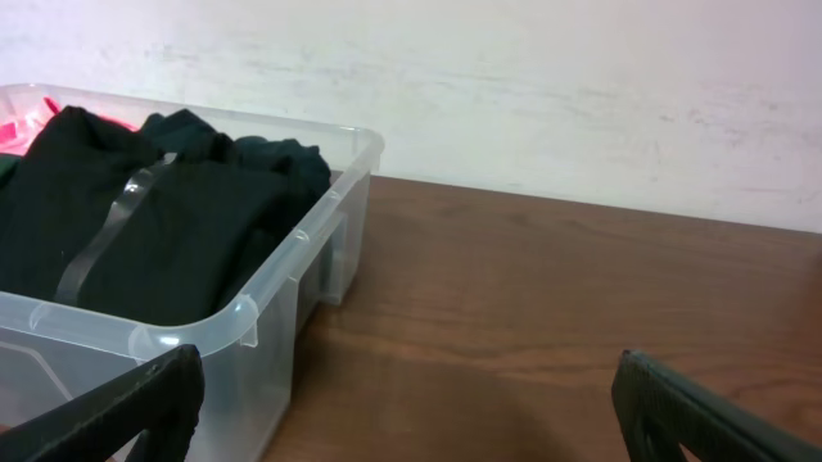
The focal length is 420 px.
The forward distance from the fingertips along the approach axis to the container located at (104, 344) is 1.7 inches.
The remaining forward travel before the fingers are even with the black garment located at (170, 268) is 4.4 inches.
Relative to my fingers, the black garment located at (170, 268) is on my left.
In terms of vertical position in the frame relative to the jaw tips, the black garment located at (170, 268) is further up.
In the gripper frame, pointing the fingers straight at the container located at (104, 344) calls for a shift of 4.3 inches to the left and 1.1 inches down.
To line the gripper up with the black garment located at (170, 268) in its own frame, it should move 4.8 inches to the left and 1.4 inches down.
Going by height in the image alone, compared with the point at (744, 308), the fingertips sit lower.
